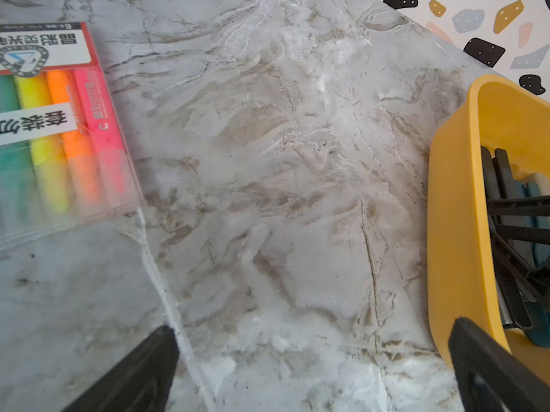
Q1. Where should a highlight box go to cover the rainbow-striped highlighter packet near (21, 132), right or left?
A1. Left.

Q2. Swinging the camera right or left would put the mustard-yellow storage box near (458, 225) farther from the centre of view. Which is it?
A2. Left.

